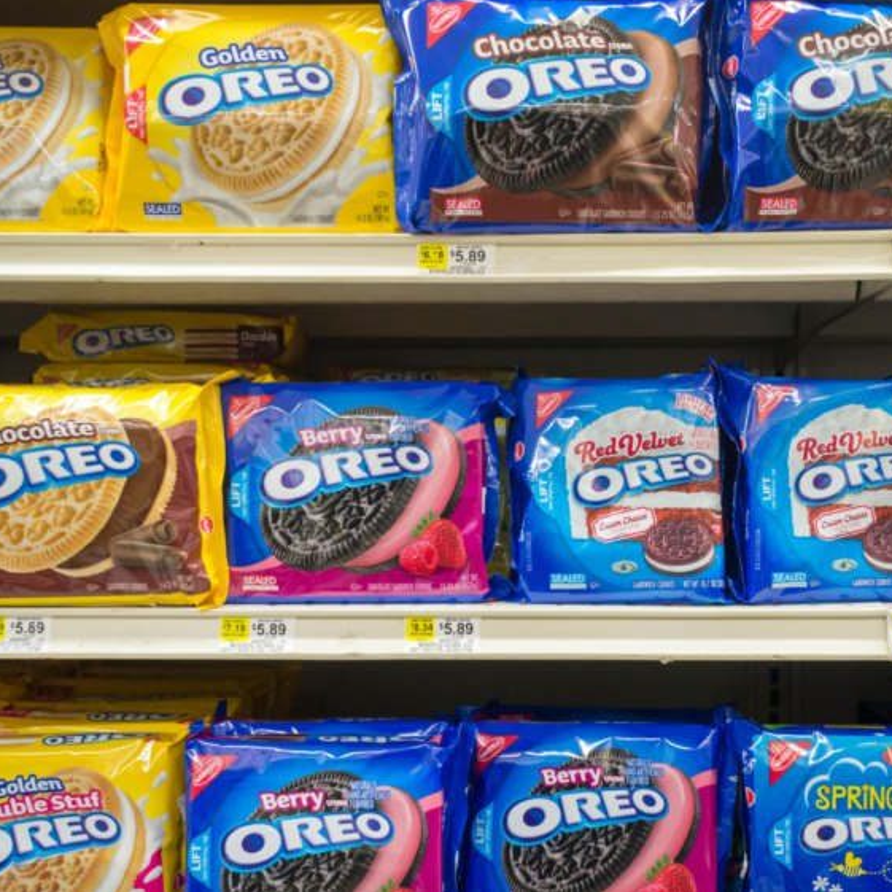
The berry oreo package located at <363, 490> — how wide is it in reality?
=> 219 millimeters
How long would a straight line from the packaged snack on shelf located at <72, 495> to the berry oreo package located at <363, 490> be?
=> 226 millimeters
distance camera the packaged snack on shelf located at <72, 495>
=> 819 millimeters
